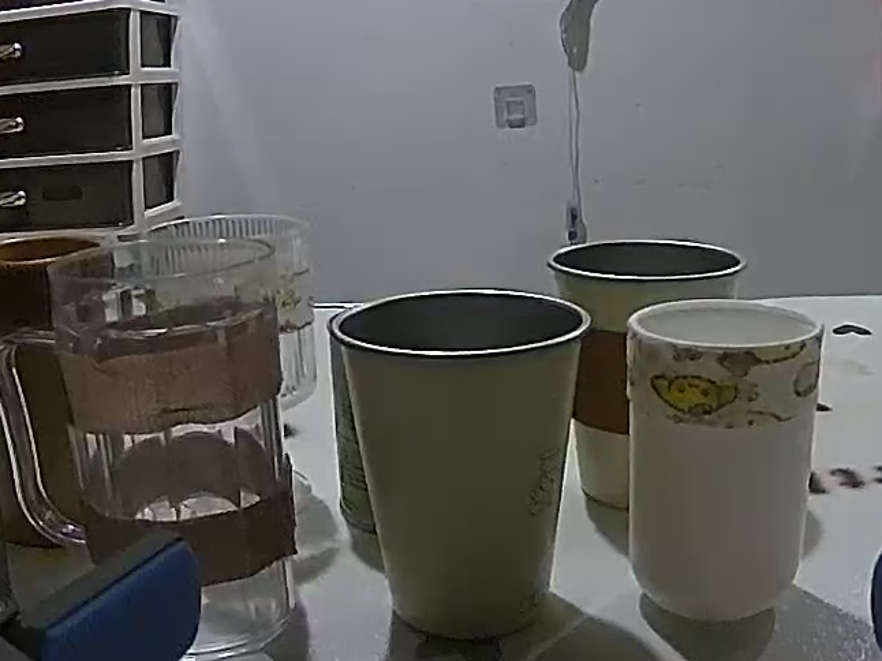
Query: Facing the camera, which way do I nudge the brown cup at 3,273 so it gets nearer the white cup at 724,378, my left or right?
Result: Left
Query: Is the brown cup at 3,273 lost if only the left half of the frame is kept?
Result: No
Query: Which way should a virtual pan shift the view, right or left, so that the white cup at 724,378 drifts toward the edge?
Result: Left
